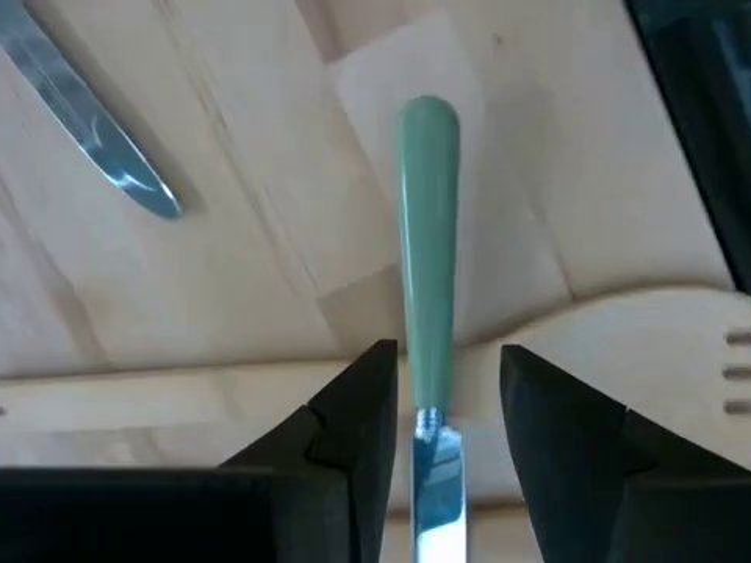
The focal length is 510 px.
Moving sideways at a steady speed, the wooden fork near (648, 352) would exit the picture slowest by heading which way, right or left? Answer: Left
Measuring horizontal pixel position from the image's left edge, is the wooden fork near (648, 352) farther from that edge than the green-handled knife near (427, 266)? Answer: Yes
